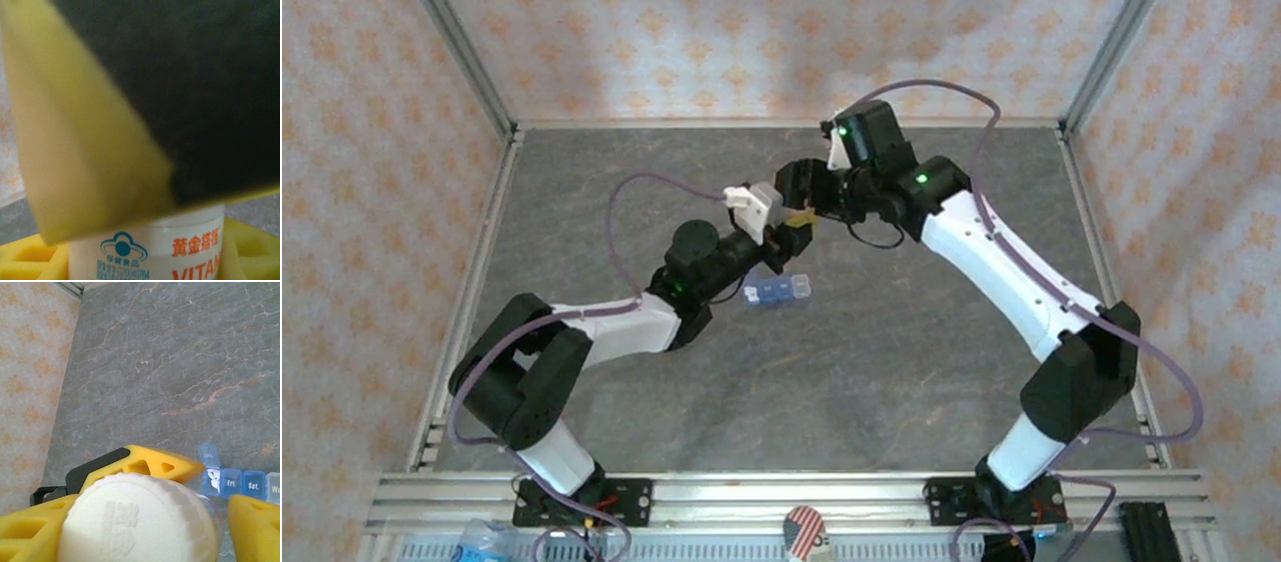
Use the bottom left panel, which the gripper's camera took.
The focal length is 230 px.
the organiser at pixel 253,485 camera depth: 277mm
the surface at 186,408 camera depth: 383mm
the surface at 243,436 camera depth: 315mm
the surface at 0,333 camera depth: 594mm
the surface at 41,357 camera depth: 673mm
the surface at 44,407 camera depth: 701mm
